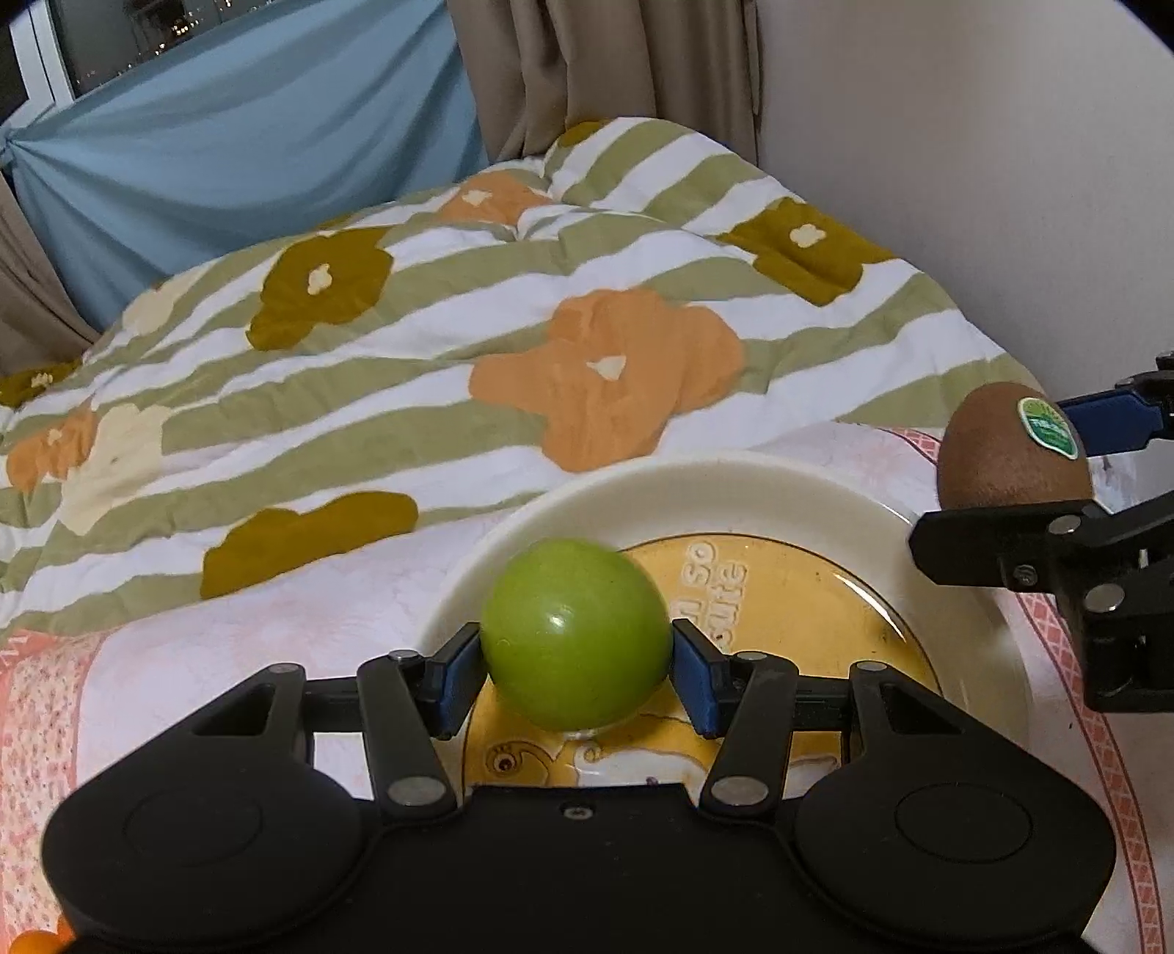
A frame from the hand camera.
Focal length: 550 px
The breadth of the green apple located at (577,632) is about 0.049 m.
The range from the camera to the kiwi located at (1017,456) is 0.098 m.
The camera is separated from the cloth located at (220,646) by 0.204 m.
As for the plate located at (734,478) and the green apple located at (577,632), the farther away is the plate.
